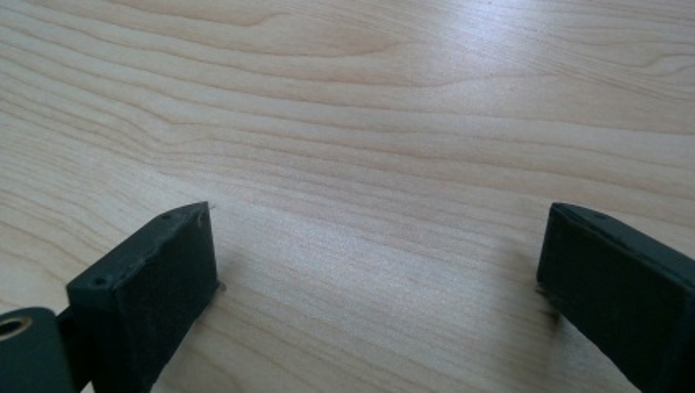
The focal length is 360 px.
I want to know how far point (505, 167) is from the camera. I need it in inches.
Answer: Maybe 4.5 in.
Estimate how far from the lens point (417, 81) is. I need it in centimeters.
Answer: I'd say 13.2 cm.
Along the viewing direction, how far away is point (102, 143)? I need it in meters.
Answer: Close to 0.120 m.
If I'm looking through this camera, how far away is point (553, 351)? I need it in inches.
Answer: It's roughly 3.5 in from the lens.
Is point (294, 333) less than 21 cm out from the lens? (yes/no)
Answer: Yes
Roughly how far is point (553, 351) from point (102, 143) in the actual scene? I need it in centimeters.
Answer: It comes to 15.0 cm.
